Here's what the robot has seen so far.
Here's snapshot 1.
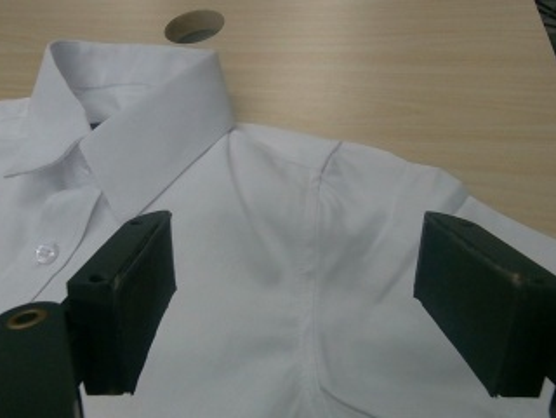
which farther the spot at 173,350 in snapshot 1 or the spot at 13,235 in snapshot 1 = spot at 13,235 in snapshot 1
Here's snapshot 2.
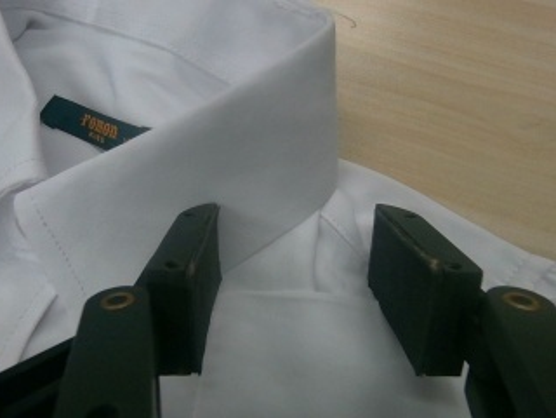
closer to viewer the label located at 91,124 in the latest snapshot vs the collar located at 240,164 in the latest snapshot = collar
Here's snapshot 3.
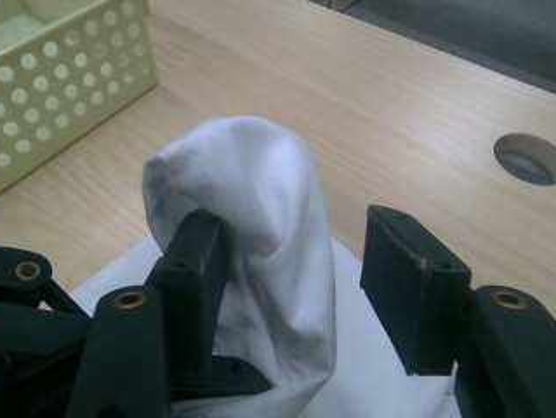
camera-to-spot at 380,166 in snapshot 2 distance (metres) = 0.126
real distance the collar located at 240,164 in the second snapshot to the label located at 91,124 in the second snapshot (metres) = 0.062
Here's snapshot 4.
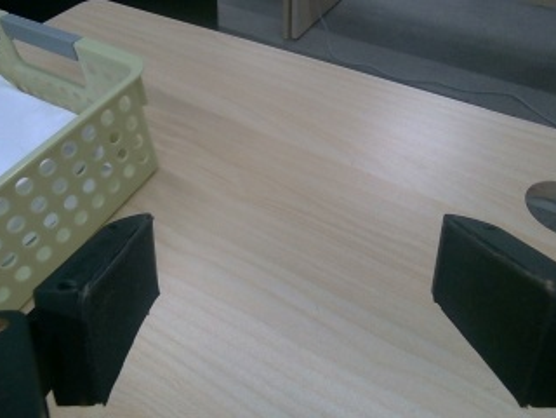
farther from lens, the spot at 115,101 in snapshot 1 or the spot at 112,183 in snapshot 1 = spot at 115,101 in snapshot 1
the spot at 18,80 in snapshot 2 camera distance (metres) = 0.103
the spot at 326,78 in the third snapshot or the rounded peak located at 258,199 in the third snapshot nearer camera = rounded peak located at 258,199 in the third snapshot
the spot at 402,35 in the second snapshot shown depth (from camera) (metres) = 0.151
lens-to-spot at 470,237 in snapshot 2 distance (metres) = 0.105
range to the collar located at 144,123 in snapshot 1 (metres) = 0.195
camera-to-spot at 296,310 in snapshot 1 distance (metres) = 0.163
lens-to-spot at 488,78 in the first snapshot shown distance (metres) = 0.233
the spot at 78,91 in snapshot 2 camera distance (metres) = 0.132
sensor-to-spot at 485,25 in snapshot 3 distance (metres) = 1.657
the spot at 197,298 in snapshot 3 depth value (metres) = 0.069
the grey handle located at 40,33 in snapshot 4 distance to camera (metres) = 0.252
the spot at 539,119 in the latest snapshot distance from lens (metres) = 1.370
